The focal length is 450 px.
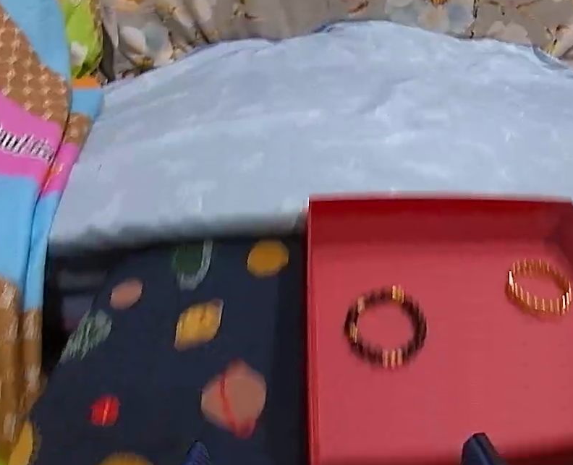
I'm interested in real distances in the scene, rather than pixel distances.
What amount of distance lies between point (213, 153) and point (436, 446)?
37.8cm

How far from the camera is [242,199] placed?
398 millimetres

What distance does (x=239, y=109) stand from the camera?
2.045 feet

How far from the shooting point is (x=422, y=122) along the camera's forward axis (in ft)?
1.818

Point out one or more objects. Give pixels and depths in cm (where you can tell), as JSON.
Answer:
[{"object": "black bead bracelet", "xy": [385, 327]}, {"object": "pale blue quilt", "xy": [369, 129], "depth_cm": 53.0}, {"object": "gold bangle", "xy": [539, 288]}]

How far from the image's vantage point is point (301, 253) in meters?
0.378

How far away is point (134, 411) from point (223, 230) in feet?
0.581

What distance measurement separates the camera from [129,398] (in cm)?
26.3

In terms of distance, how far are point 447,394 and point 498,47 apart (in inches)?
40.40

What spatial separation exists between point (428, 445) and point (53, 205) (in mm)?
410

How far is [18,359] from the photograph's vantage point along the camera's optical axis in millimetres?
305

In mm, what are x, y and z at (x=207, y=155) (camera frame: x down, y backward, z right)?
(-87, -486, -88)

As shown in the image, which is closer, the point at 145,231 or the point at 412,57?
the point at 145,231

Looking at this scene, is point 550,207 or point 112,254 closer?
point 550,207

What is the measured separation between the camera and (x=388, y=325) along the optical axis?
297mm

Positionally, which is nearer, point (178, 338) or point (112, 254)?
point (178, 338)

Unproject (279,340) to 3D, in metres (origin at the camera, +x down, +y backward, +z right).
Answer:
(0.073, -0.296, -0.005)

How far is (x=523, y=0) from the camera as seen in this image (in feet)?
2.950
